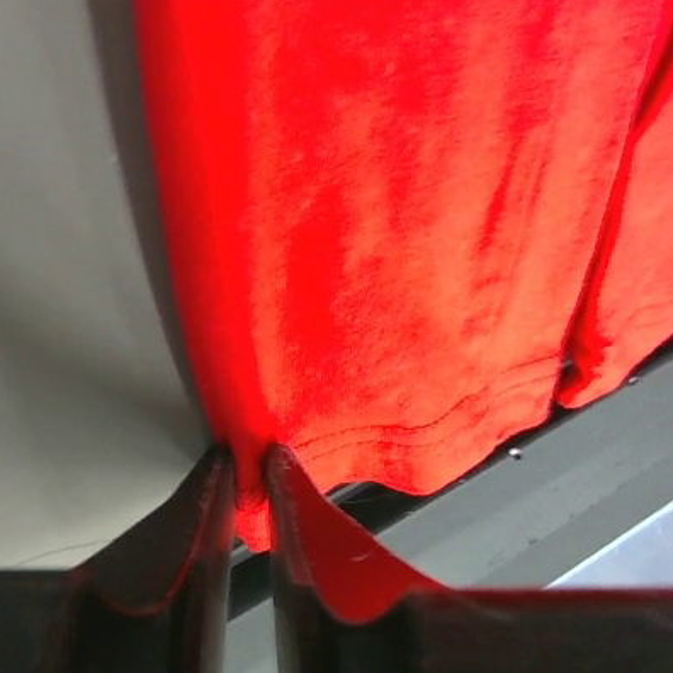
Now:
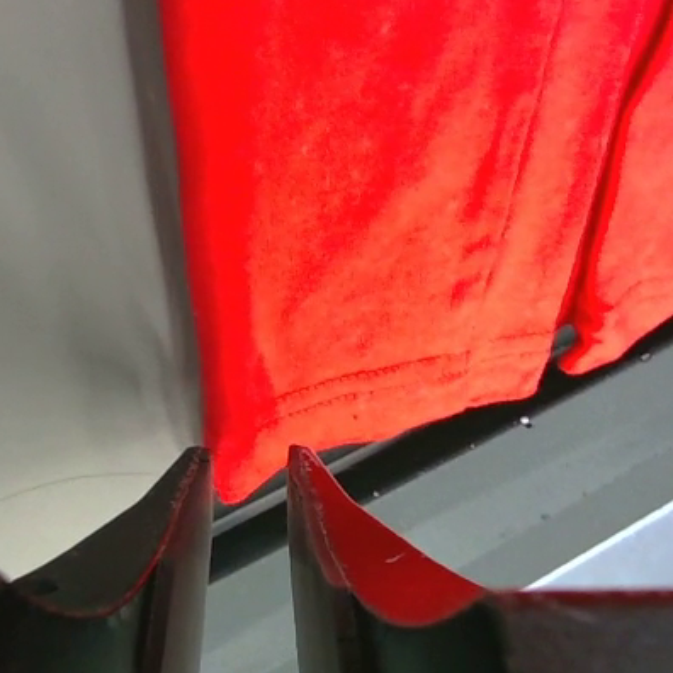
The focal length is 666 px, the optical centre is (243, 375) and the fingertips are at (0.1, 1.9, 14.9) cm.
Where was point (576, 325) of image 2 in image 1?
[576, 359]
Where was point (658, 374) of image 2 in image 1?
[646, 395]
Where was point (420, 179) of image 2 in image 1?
[430, 222]
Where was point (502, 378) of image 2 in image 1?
[517, 407]
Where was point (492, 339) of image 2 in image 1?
[503, 369]
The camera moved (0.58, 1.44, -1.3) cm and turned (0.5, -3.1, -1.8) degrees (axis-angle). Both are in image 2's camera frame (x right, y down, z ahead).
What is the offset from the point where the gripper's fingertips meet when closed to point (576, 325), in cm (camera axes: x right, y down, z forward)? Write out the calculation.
In image 1: (576, 359)
Lens distortion: small
Without the rotation = (576, 359) rotated by (-0.5, 3.1, 1.8) degrees = (623, 376)
Shift in y = 376 − 325 = 51 px
Pixels from centre = 376 − 375 = 1 px
Depth = (focal length × move down − pixels from centre × move ahead) / shift = (666 × 1.44 − 1 × (-1.3)) / 51 = (959.04 − (-1.3)) / 51 = 960.34 / 51 = 18.8 cm
Right of the camera = (x − centre x) × depth / focal length = (576 − 243) × 18.8 / 666 = 9.4 cm
Down from the camera = (y − centre y) × depth / focal length = (325 − 375) × 18.8 / 666 = -1.4 cm
From the fingertips = (right, down, depth) − fingertips = (9.4, -1.4, 18.8) − (0.1, 1.9, 14.9) = (9.3, -3.3, 3.9) cm
If I closed now, would that point be between the fingertips? no
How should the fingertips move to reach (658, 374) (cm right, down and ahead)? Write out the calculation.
In image 1: (646, 395)
Lens distortion: small
Without the rotation = (646, 395) rotated by (-0.5, 3.1, 1.8) degrees = (696, 415)
Shift in y = 415 − 374 = 41 px
Pixels from centre = 415 − 375 = 40 px
Depth = (focal length × move down − pixels from centre × move ahead) / shift = (666 × 1.44 − 40 × (-1.3)) / 41 = (959.04 − (-52)) / 41 = 1011.04 / 41 = 24.7 cm
Right of the camera ≈ 15.6 cm
Down from the camera ≈ 0.0 cm
From the fingertips = (right, down, depth) − fingertips = (15.6, 0.0, 24.7) − (0.1, 1.9, 14.9) = (15.5, -1.9, 9.8) cm
If I closed now, would that point be between the fingertips? no
